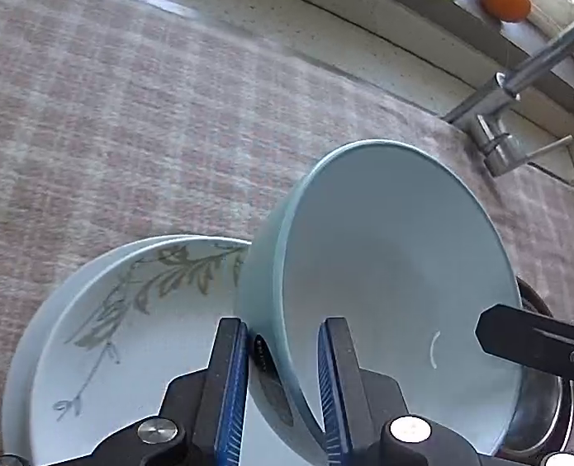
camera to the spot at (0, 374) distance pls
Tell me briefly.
Estimated at 21.0 centimetres.

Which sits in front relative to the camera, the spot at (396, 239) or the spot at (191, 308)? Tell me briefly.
Going with the spot at (396, 239).

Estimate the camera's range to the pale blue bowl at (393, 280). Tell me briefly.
17.7 centimetres.

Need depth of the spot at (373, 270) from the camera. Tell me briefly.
I'd say 17.2 centimetres.

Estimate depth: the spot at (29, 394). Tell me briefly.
It's roughly 17.0 centimetres from the lens.

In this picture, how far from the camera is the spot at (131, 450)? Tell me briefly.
About 7.5 centimetres.

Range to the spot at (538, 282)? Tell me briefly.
The camera is 47.1 centimetres from the spot at (538, 282).

